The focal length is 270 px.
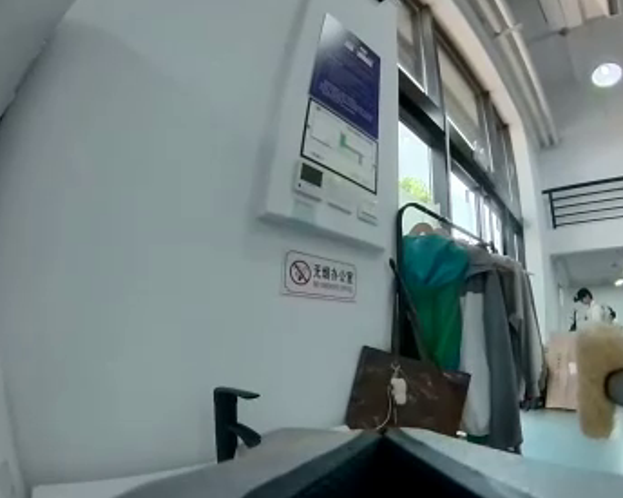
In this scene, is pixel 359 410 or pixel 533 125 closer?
pixel 359 410

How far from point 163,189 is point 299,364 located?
0.501 metres

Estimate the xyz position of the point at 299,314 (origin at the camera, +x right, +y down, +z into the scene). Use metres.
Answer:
(-0.033, 0.164, 0.692)

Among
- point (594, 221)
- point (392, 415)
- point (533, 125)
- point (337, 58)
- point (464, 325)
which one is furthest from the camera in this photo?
point (533, 125)

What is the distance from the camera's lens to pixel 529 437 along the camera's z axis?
1507 millimetres

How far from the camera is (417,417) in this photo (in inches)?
24.55

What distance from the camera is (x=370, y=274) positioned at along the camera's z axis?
87.1 cm

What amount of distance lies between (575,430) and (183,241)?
3.181 metres

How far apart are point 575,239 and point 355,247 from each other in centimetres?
528.9

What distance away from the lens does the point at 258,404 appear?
0.574 metres

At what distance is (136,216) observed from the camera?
1.704ft

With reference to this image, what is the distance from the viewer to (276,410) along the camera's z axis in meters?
0.594

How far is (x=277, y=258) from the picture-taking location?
27.30 inches

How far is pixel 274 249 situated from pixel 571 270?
6355mm

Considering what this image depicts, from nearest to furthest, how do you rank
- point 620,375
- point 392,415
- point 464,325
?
point 620,375, point 392,415, point 464,325

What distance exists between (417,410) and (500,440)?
0.349m

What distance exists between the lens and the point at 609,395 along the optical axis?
9.5cm

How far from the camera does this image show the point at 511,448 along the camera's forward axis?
57.6 cm

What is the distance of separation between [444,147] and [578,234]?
408.1cm

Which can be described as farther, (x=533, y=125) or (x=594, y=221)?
(x=533, y=125)

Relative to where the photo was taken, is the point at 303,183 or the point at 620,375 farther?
the point at 303,183

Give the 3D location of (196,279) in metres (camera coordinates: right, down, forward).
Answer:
(-0.238, 0.058, 0.567)

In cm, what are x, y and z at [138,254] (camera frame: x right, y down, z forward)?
(-32.9, 0.1, 50.9)
